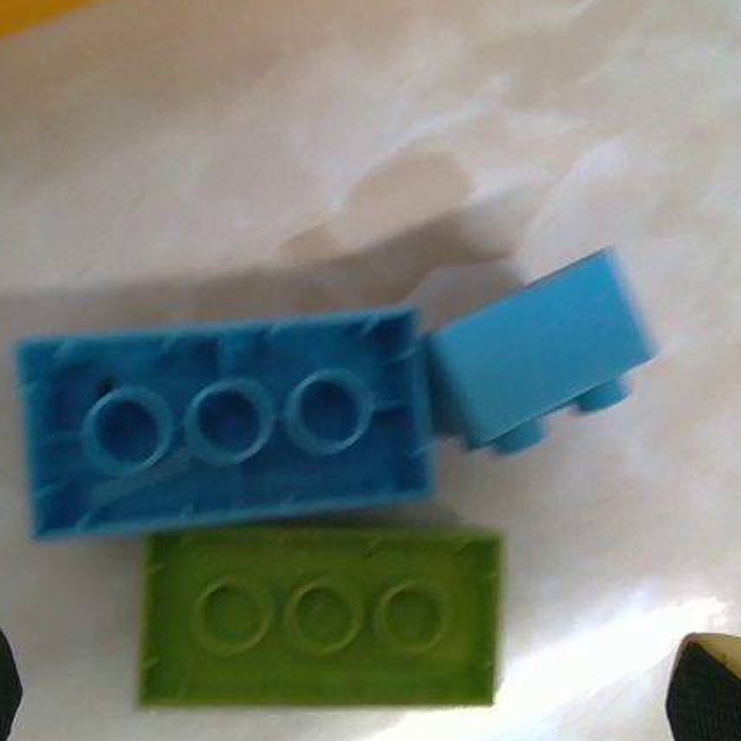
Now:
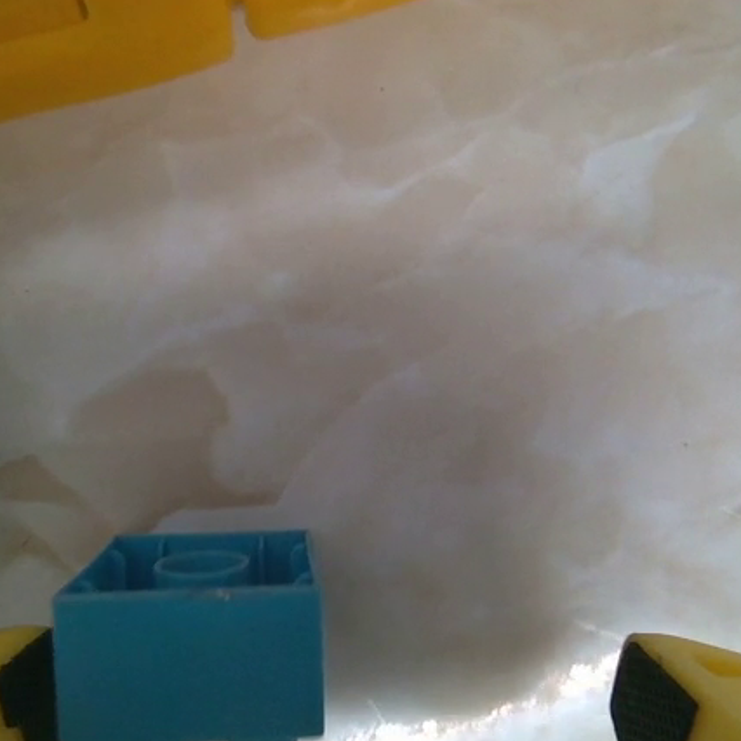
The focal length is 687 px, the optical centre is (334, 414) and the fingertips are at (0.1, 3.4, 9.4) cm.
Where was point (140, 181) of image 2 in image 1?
[387, 6]
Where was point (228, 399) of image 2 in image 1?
[471, 174]
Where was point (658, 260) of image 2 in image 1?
out of view
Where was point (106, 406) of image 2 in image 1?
[375, 184]
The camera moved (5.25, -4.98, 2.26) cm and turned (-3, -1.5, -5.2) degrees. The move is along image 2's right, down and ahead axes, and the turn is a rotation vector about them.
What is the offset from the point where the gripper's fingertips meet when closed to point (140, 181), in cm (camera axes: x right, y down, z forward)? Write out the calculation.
Same point in image 1: (387, 6)
Lens distortion: small
Without the rotation = (387, 6) rotated by (3, 1.5, 5.2) degrees = (447, -38)
Disparity in x = 447 − 140 = 307 px
Pixels from centre = 447 − 334 = 113 px
Depth = (focal length × move right − pixels from centre × move ahead) ÷ disparity = (687 × 5.25 − 113 × 2.26) ÷ 307 = (3606.75 − 255.38) ÷ 307 = 3351.37 ÷ 307 = 10.9 cm
Right of the camera = (x − centre x) × depth ÷ focal length = (140 − 334) × 10.9 ÷ 687 = -3.1 cm
Down from the camera = (y − centre y) × depth ÷ focal length = (181 − 414) × 10.9 ÷ 687 = -3.7 cm
Offset = (right, down, depth) − fingertips = (-3.1, -3.7, 10.9) − (0.1, 3.4, 9.4) = (-3.2, -7.1, 1.5) cm
Between the fingers? no
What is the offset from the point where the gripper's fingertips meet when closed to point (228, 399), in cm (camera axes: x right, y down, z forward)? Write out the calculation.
Same point in image 1: (471, 174)
Lens distortion: small
Without the rotation = (471, 174) rotated by (3, 1.5, 5.2) degrees = (516, 146)
Disparity in x = 516 − 228 = 288 px
Pixels from centre = 516 − 334 = 182 px
Depth = (focal length × move right − pixels from centre × move ahead) ÷ disparity = (687 × 5.25 − 182 × 2.26) ÷ 288 = (3606.75 − 411.32) ÷ 288 = 3195.43 ÷ 288 = 11.1 cm
Right of the camera = (x − centre x) × depth ÷ focal length = (228 − 334) × 11.1 ÷ 687 = -1.7 cm
Down from the camera = (y − centre y) × depth ÷ focal length = (399 − 414) × 11.1 ÷ 687 = -0.2 cm
Offset = (right, down, depth) − fingertips = (-1.7, -0.2, 11.1) − (0.1, 3.4, 9.4) = (-1.8, -3.6, 1.7) cm
Between the fingers? no
